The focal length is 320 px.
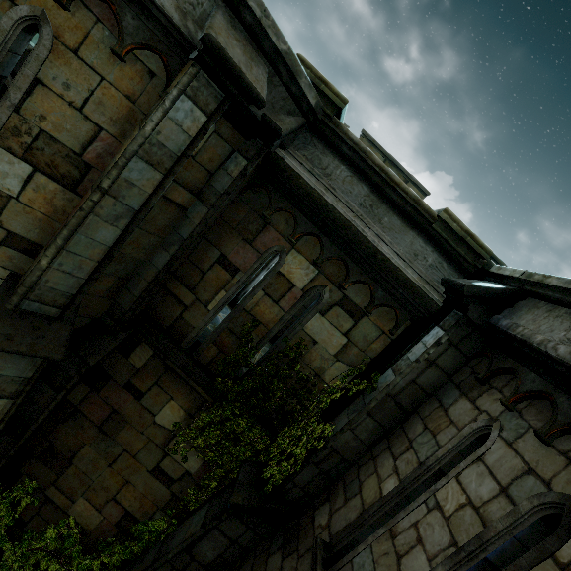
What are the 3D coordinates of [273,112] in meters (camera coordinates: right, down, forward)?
(-0.17, -2.36, 4.27)

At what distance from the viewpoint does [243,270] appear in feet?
17.6

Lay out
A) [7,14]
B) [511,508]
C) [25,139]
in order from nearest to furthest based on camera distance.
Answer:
1. [511,508]
2. [7,14]
3. [25,139]

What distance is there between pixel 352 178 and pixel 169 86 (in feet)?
8.99

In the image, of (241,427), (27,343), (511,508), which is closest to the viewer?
(511,508)

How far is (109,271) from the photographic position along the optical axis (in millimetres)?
4776

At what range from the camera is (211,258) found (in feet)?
17.6

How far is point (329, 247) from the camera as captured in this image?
509 cm

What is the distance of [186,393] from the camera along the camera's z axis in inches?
226

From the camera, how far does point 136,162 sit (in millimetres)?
3758

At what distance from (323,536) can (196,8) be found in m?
6.25

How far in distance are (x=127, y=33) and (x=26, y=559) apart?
8.75 m

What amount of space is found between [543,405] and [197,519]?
214 inches

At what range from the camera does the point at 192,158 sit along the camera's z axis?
432 centimetres

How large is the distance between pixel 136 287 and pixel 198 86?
3.12 metres

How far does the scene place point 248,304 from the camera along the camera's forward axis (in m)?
5.44

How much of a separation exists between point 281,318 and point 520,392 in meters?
3.32

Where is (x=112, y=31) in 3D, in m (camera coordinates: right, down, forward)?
(-1.81, -2.67, 3.28)

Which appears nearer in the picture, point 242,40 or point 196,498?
point 242,40

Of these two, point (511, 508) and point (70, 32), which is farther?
point (70, 32)

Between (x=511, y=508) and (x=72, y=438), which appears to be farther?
(x=72, y=438)

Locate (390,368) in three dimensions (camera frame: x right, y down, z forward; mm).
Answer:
(1588, 1252, 4778)

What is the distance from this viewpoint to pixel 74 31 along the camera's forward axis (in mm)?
3181
